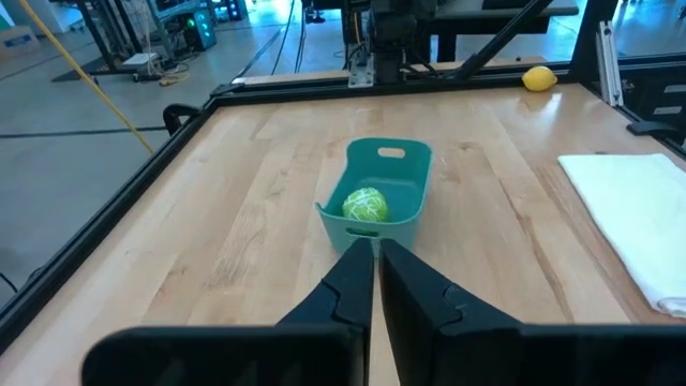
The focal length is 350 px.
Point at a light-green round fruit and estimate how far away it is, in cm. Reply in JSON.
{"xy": [366, 207], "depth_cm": 35.8}
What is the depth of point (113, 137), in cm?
263.9
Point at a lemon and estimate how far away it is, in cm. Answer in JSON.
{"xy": [539, 79], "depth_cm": 62.4}
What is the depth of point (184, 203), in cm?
46.3
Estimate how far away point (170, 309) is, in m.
0.326
